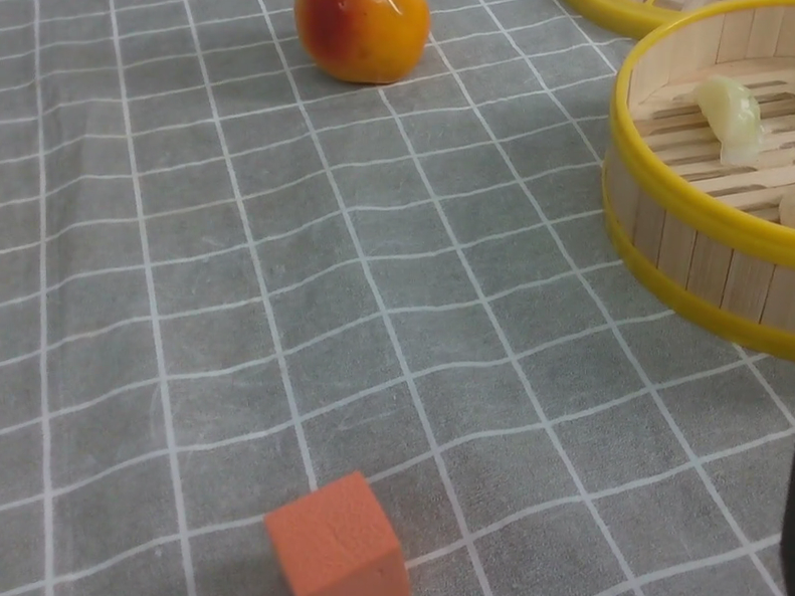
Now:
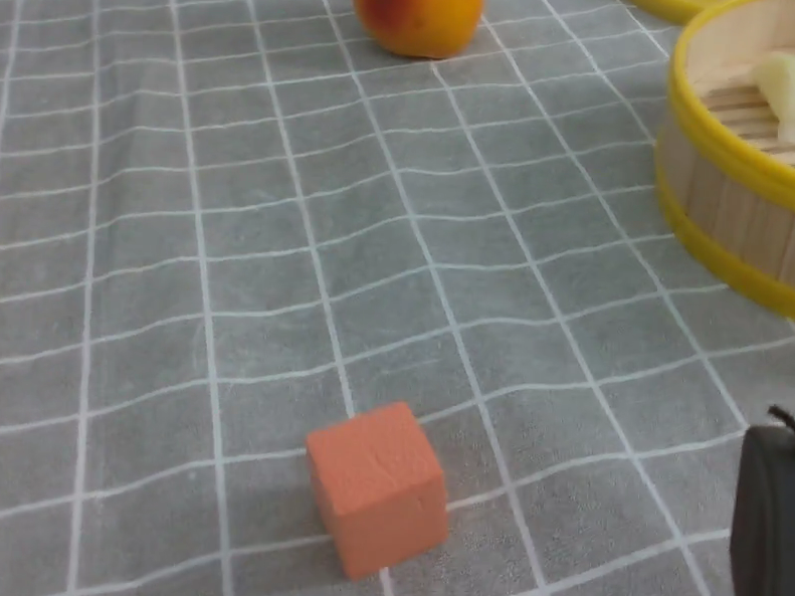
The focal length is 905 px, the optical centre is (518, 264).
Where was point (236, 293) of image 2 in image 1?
[191, 352]
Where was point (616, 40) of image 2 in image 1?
[563, 55]
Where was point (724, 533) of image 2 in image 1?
[676, 569]
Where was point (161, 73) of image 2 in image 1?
[105, 114]
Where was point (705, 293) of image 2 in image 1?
[652, 321]
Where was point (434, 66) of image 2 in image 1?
[382, 92]
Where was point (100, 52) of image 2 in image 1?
[42, 94]
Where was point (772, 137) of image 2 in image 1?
[714, 159]
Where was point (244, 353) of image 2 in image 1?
[202, 417]
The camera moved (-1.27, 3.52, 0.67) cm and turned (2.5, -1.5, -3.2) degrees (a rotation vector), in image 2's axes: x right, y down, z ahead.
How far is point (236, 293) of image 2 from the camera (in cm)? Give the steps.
Same point in image 1: (191, 352)
Lens distortion: small
Without the rotation = (191, 352) rotated by (-2.5, 1.5, 3.2) degrees = (211, 373)
Disparity in y = 373 - 293 = 80 px
Pixels from centre = 373 - 264 = 109 px
Depth = (focal length × move down - pixels from centre × move ahead) / disparity = (905 × 3.52 - 109 × 0.67) / 80 = (3185.6 - 73.03) / 80 = 3112.57 / 80 = 38.9 cm
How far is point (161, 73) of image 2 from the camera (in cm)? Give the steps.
Same point in image 1: (105, 114)
Lens distortion: small
Without the rotation = (105, 114) rotated by (-2.5, 1.5, 3.2) degrees = (144, 134)
Disparity in y = 134 - 73 = 61 px
Pixels from centre = 134 - 264 = -130 px
Depth = (focal length × move down - pixels from centre × move ahead) / disparity = (905 × 3.52 - (-130) × 0.67) / 61 = (3185.6 - (-87.1)) / 61 = 3272.7 / 61 = 53.7 cm
